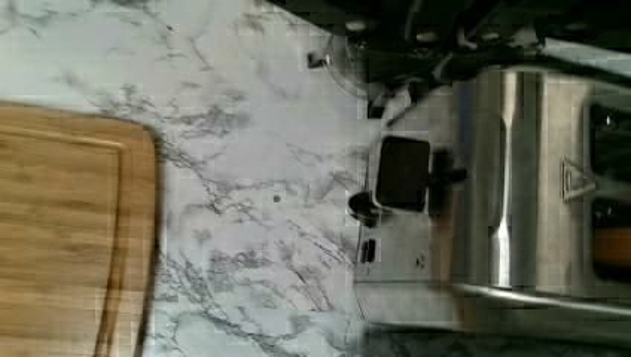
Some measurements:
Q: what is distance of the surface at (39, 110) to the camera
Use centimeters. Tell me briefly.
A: About 34.0 centimetres.
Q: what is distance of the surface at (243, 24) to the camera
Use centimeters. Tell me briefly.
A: About 41.0 centimetres.
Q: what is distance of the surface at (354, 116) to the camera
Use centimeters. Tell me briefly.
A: About 41.0 centimetres.
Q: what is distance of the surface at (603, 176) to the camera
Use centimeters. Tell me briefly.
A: About 22.1 centimetres.
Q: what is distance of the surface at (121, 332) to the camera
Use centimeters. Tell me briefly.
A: About 31.6 centimetres.
